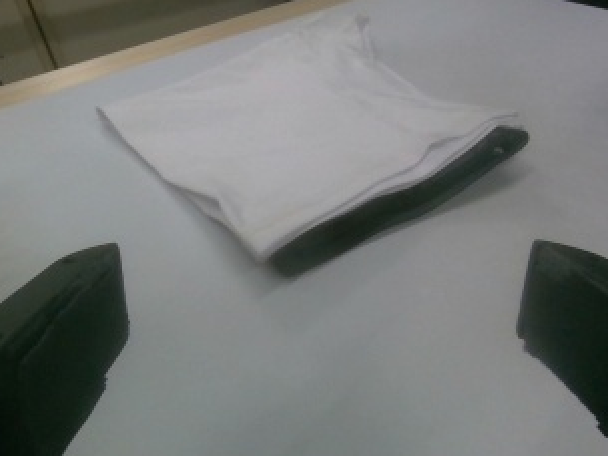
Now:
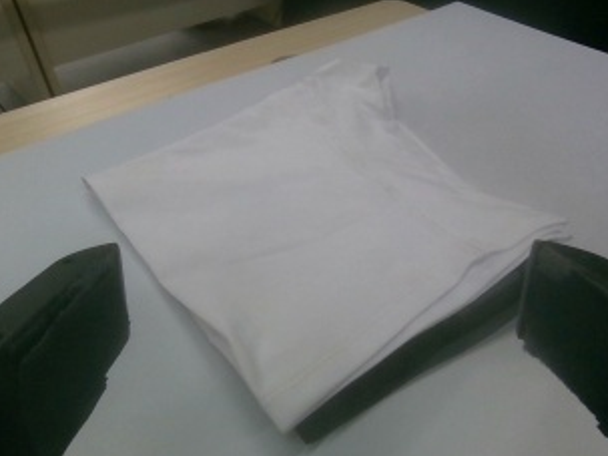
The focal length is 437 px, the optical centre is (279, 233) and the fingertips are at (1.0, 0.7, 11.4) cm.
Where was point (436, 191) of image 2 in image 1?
[405, 105]
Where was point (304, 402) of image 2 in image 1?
[278, 234]
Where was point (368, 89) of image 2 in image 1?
[349, 34]
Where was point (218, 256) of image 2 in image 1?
[213, 157]
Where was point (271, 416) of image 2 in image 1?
[250, 245]
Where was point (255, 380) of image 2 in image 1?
[238, 224]
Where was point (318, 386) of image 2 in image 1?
[291, 223]
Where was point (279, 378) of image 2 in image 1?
[259, 220]
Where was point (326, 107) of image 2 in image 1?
[310, 50]
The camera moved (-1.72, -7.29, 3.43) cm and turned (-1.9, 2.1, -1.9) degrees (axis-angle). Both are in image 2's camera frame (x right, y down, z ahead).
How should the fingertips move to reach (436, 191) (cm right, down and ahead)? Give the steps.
In image 1: (405, 105)
Lens distortion: small
Without the rotation = (405, 105) rotated by (1.9, -2.1, 1.9) degrees = (393, 94)
Parallax in y = 94 − 191 = -97 px
Pixels from centre = 94 − 233 = -139 px
Depth = (focal length × move down − pixels from centre × move ahead) / parallax = (437 × (-7.29) − (-139) × 3.43) / (-97) = (-3185.73 − (-476.77)) / (-97) = -2708.96 / (-97) = 27.9 cm
Right of the camera = (x − centre x) × depth / focal length = (436 − 279) × 27.9 / 437 = 10.0 cm
Down from the camera = (y − centre y) × depth / focal length = (191 − 233) × 27.9 / 437 = -2.7 cm
From the fingertips = (right, down, depth) − fingertips = (10.0, -2.7, 27.9) − (1.0, 0.7, 11.4) = (9.0, -3.4, 16.5) cm
Between the fingers? no
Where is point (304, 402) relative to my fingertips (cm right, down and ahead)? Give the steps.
In image 1: (278, 234)
Lens distortion: small
Without the rotation = (278, 234) rotated by (1.9, -2.1, 1.9) degrees = (262, 219)
Parallax in y = 219 − 402 = -183 px
Pixels from centre = 219 − 233 = -14 px
Depth = (focal length × move down − pixels from centre × move ahead) / parallax = (437 × (-7.29) − (-14) × 3.43) / (-183) = (-3185.73 − (-48.02)) / (-183) = -3137.71 / (-183) = 17.1 cm
Right of the camera = (x − centre x) × depth / focal length = (304 − 279) × 17.1 / 437 = 1.0 cm
Down from the camera = (y − centre y) × depth / focal length = (402 − 233) × 17.1 / 437 = 6.6 cm
From the fingertips = (right, down, depth) − fingertips = (1.0, 6.6, 17.1) − (1.0, 0.7, 11.4) = (0.0, 5.9, 5.7) cm
Between the fingers? no
